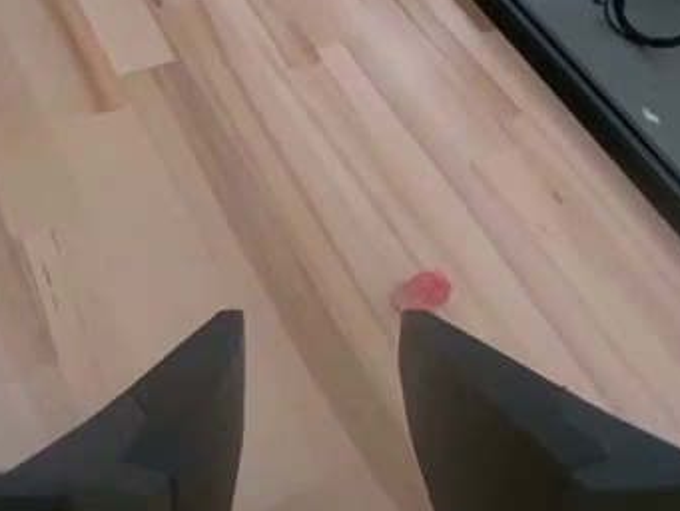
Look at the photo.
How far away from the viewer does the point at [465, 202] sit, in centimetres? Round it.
42 cm
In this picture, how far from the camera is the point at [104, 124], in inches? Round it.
15 in
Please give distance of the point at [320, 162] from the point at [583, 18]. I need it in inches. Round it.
73 in
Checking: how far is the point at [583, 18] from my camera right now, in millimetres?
1972 mm
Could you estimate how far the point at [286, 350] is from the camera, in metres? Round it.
0.34 m
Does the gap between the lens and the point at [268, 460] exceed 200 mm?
yes
